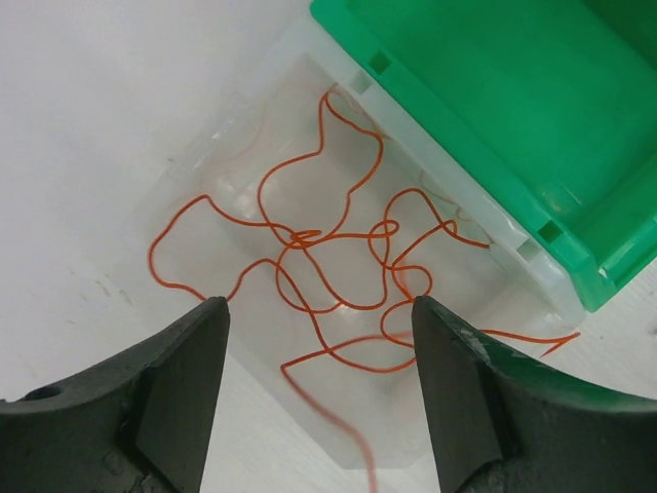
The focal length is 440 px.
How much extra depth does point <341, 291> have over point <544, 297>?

74 mm

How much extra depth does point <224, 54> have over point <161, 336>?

143 mm

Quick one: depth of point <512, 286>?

237 mm

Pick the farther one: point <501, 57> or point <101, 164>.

Point <101, 164>

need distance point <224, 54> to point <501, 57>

150 mm

